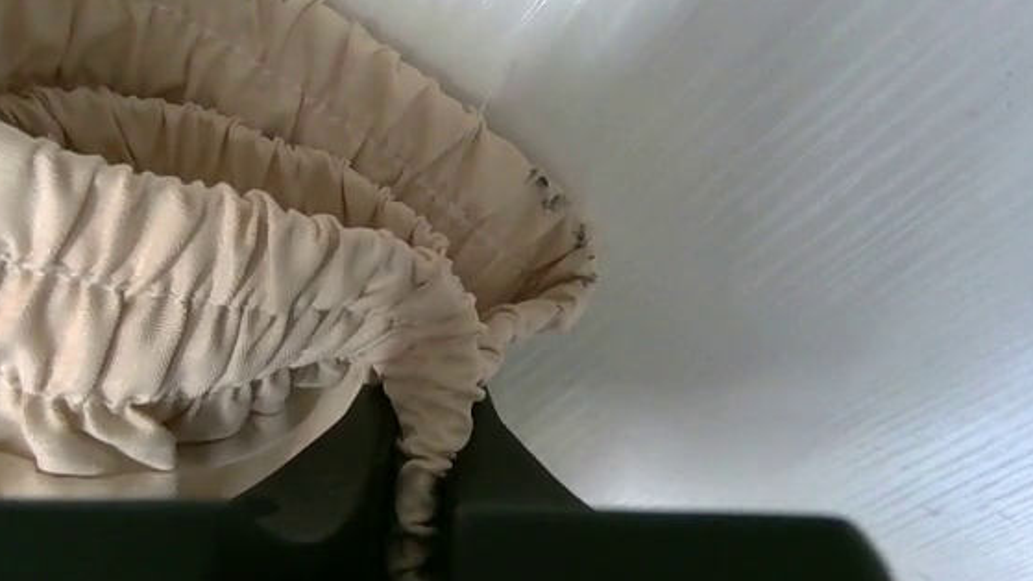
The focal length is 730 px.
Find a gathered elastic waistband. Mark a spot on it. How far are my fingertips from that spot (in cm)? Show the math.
Where the fingertips would meet: at (431, 367), depth: about 14.9 cm
Gathered elastic waistband: at (187, 256), depth: about 8.6 cm
Forward = object depth - fingertip depth = 8.6 - 14.9 = -6.3 cm
Right of the fingertips: about -2.6 cm
Down from the fingertips: about -2.0 cm
Distance = sqrt(forward^2 + right^2 + down^2) = sqrt((-6.3)^2 + (-2.6)^2 + (-2.0)^2) = 7.1 cm
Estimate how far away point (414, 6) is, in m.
0.10
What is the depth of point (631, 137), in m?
0.11
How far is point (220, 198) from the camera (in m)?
0.09
